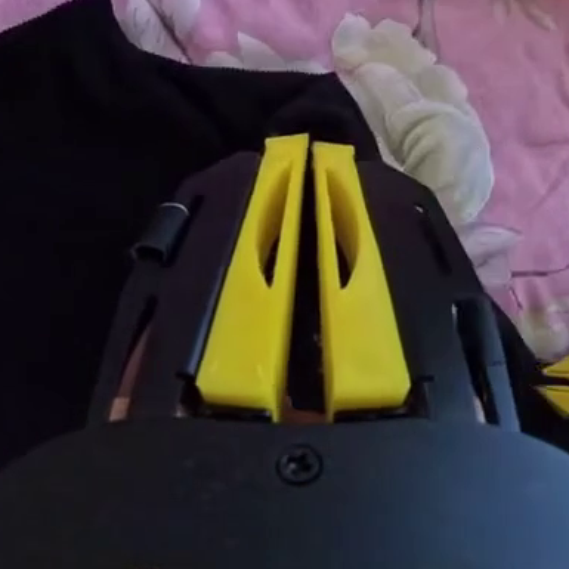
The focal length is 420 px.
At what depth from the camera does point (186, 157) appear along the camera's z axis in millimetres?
180

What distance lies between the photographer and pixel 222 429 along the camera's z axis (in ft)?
0.201

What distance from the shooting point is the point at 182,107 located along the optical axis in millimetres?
171

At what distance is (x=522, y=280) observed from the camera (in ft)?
0.744

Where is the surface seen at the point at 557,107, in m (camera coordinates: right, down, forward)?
(0.186, -0.107, 0.223)

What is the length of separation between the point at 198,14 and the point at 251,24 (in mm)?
28

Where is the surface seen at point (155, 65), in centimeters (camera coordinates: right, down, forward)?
(-6.0, -9.4, 16.2)

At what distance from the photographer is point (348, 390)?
0.230ft

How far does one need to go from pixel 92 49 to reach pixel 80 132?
3.8 cm

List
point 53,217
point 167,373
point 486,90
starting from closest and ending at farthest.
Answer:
point 167,373 < point 53,217 < point 486,90

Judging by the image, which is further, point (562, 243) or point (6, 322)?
point (562, 243)

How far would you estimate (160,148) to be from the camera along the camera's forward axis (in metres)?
0.175

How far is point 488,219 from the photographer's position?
21.8cm

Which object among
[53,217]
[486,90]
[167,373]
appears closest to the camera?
[167,373]

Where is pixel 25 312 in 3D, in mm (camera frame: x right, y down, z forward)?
(-114, 20, 171)

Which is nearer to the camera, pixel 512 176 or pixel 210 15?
pixel 210 15

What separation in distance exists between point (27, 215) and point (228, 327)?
13.7 centimetres

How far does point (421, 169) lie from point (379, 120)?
0.035 m

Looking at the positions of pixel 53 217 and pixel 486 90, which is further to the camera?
pixel 486 90

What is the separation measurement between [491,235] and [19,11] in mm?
280

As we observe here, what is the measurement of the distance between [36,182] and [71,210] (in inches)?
0.80

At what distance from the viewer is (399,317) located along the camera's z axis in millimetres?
78

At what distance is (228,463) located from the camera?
0.058 metres
